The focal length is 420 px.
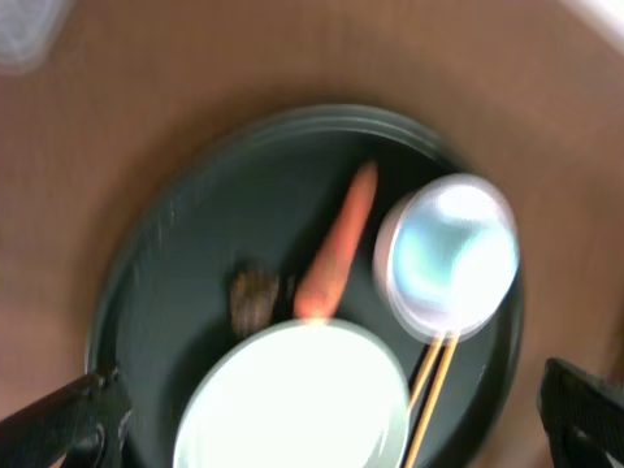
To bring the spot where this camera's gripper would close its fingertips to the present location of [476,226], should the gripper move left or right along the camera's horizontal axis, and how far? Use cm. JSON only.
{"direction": "right", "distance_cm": 10.8}

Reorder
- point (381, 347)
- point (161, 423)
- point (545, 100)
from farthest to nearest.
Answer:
point (545, 100) > point (381, 347) > point (161, 423)

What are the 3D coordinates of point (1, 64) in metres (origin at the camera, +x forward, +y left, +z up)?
(0.260, 0.183, 0.100)

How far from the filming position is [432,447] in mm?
386

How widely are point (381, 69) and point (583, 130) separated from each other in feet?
0.821

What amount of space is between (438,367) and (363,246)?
140mm

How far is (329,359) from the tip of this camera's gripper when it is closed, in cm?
24.5

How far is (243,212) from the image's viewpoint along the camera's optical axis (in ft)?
1.017

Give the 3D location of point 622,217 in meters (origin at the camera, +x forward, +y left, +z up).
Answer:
(0.466, -0.361, 0.019)

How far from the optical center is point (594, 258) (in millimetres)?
454

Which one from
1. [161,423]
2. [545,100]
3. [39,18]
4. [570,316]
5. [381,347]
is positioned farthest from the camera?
[570,316]

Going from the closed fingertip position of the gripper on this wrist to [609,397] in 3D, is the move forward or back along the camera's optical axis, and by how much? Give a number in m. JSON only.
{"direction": "back", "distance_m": 0.025}

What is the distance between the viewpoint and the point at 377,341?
358 mm

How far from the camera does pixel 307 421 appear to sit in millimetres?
337

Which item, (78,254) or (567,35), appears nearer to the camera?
(78,254)

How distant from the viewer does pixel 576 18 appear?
416 mm

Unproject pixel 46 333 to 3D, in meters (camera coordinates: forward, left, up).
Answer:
(0.277, 0.168, -0.063)

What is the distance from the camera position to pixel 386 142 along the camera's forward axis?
34.2 centimetres

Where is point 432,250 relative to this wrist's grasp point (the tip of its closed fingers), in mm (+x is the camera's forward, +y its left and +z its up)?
(195, -79, 23)

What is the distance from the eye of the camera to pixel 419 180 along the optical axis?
35.7 cm

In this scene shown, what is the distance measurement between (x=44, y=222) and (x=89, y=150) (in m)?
0.053

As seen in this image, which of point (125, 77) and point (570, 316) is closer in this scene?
point (125, 77)

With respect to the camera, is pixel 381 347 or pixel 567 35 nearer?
pixel 381 347

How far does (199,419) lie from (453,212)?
9.22 inches

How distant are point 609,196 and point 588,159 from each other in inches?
2.21

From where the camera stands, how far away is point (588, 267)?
0.451 meters

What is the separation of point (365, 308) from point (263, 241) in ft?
0.346
